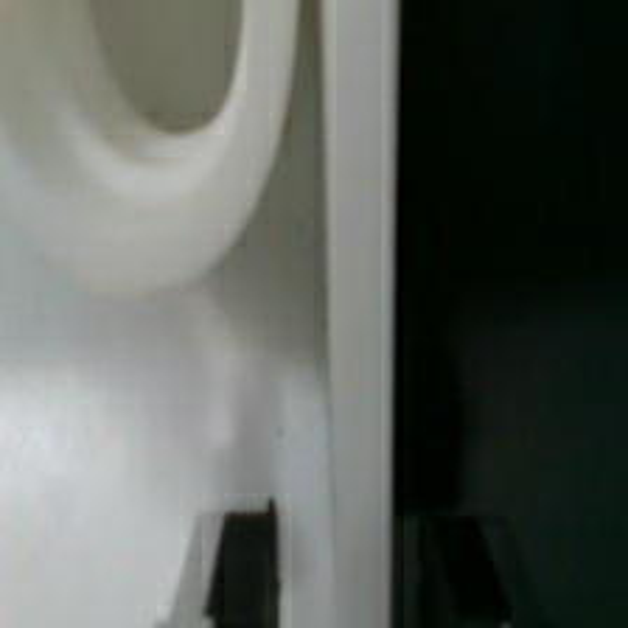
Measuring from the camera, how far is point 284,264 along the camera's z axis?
7.8 cm

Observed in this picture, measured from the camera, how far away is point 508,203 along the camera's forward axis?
78 mm

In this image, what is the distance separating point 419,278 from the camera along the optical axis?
8.1cm

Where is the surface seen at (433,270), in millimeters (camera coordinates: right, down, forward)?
(21, -4, 80)

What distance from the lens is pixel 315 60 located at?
71 mm

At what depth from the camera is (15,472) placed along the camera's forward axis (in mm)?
83

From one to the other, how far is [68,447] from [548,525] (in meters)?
0.096

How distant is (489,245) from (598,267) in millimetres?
21

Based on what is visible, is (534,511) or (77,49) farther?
(534,511)

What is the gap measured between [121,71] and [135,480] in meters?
0.043

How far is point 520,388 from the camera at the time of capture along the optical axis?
86mm

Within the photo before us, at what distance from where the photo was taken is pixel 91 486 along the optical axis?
8.5cm

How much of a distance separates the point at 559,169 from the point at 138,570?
0.090 metres

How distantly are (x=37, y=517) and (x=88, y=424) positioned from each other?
16mm

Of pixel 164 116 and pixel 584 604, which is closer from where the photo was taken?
pixel 164 116

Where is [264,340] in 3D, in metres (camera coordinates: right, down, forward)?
(-0.010, 0.003, 0.081)

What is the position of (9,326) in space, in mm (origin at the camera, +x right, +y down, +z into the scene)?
(-53, 2, 76)

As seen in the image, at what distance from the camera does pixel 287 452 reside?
0.285 feet

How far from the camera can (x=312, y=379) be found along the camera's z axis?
0.083 metres

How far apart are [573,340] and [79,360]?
91 millimetres
